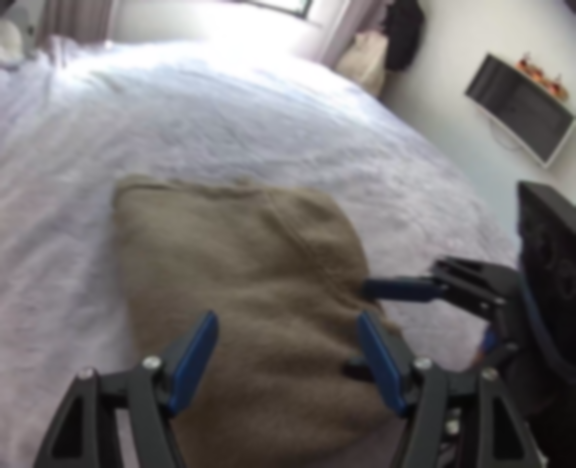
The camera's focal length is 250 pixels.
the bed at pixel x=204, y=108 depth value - 16.6 inches
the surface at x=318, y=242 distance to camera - 8.2 inches
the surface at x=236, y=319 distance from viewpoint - 5.9 inches
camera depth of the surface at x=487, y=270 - 5.8 inches
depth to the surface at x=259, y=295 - 6.7 inches
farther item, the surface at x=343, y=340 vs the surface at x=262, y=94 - the surface at x=262, y=94
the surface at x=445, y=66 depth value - 46.2 inches
